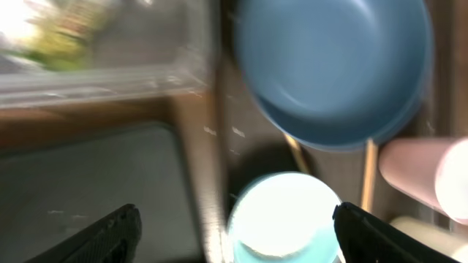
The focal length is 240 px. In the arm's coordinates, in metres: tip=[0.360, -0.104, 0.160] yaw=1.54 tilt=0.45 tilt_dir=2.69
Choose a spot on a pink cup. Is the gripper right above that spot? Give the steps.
Pink cup: pixel (423, 164)
Spot straight below the gripper: (205, 155)
Error right in the image: about 0.206 m
Error up in the image: about -0.004 m
Image right, in the arm's axes = (cos(yaw), sin(yaw)) = (cos(1.54), sin(1.54)) = (0.031, 1.000)
Image up, in the arm's axes = (-sin(yaw), cos(yaw)) = (-1.000, 0.031)
Move = error right * image right + error up * image up = 0.206 * (0.031, 1.000) + (-0.004) * (-1.000, 0.031) = (0.010, 0.206) m
Goal = tip + move = (0.360, -0.104) + (0.010, 0.206) = (0.370, 0.102) m
Distance to move = sqrt(0.010^2 + 0.206^2) = 0.206 m
Lined up (within 0.02 m)? 0.206 >= 0.02, so no
